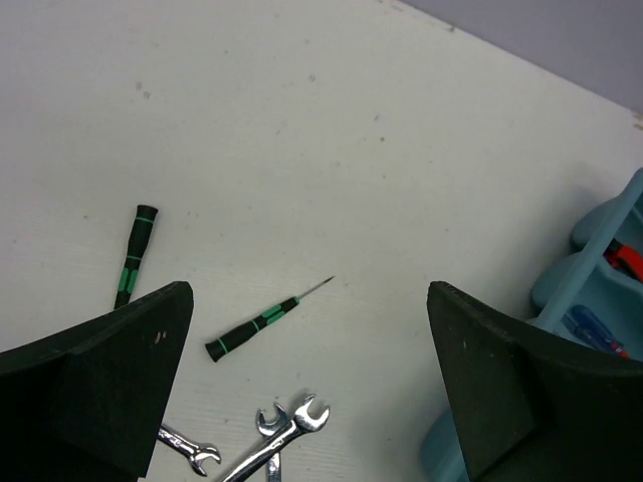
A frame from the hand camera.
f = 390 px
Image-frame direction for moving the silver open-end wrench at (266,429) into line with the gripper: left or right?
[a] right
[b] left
a
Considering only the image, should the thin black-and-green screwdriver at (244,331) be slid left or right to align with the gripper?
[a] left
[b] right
b
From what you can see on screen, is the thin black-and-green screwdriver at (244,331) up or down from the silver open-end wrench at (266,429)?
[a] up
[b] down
a
